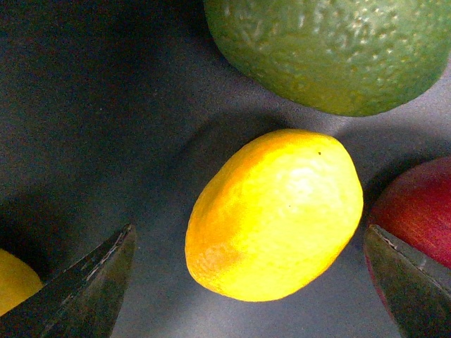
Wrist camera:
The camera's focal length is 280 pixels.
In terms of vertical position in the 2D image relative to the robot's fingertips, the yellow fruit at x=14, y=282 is further down.
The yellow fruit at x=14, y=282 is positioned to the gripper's left.
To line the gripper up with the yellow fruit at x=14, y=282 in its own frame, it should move 11.2 cm left and 4.6 cm down.
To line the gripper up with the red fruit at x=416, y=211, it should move 5.8 cm right and 1.0 cm up.
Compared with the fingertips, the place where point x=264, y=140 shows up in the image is higher.
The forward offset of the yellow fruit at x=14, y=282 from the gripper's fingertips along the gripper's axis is 1.6 cm.
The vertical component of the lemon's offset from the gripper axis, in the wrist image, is 1.0 cm up.
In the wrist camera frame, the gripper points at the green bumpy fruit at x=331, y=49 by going up.
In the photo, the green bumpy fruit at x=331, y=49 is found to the right of the gripper.
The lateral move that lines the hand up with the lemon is 0.9 cm right.
